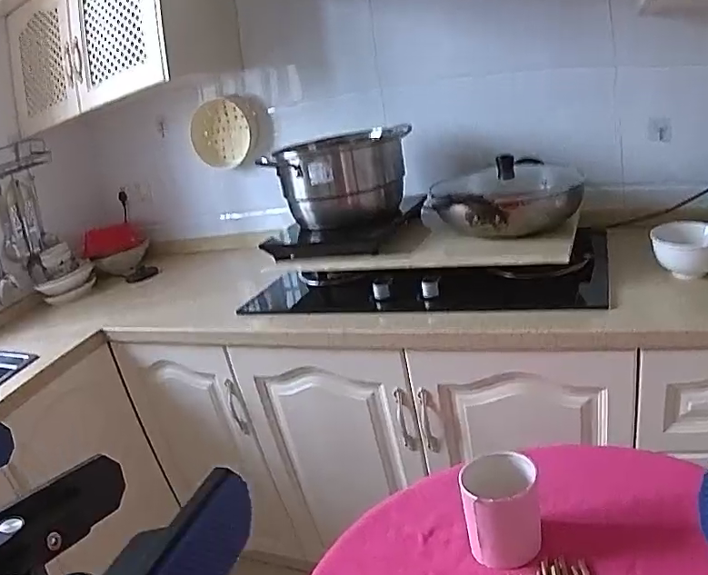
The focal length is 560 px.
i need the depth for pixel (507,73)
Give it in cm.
126.9 centimeters.
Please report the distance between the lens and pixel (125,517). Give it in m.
1.328 meters.
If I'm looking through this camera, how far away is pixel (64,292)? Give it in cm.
161.3 centimeters.
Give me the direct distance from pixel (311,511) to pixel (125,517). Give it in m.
0.522 meters.
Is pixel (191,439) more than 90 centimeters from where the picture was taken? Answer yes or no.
Yes.
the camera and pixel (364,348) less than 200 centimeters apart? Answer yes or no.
Yes.
